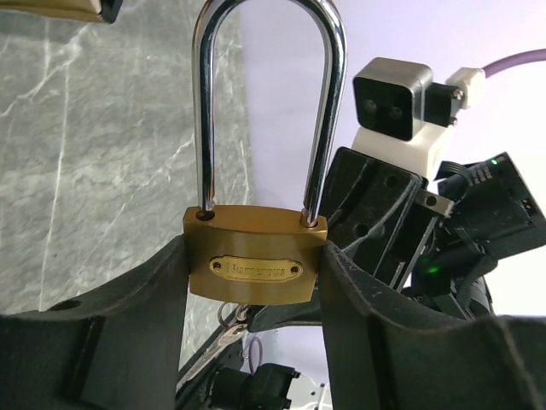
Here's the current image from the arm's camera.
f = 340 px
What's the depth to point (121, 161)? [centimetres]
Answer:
Estimated at 38.1cm.
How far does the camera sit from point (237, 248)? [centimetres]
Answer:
I'd say 12.9cm.
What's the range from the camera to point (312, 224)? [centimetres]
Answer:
13.1cm, roughly.
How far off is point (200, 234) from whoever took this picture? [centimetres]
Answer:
12.8cm, roughly.
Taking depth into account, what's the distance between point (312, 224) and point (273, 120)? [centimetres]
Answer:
Best guess: 59.8cm.
